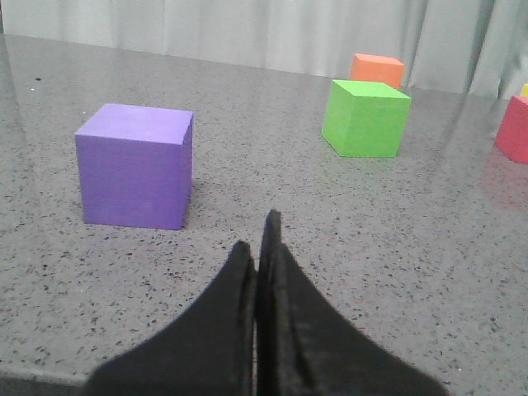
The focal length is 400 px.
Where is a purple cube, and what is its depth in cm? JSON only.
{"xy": [134, 148], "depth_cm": 23.3}
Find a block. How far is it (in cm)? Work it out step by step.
Pixel: (365, 119)
Opposite edges: (325, 111), (403, 127)
Span in pixels = sqrt((403 - 325)**2 + (127 - 111)**2) = 80 px
Physical span ~ 8.1 cm
Depth = focal length * physical span / span in pixels = 400 * 8.1 / 80 = 40.5 cm
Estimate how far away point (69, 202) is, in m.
0.273
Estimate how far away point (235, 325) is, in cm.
7.3
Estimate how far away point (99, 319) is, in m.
0.189
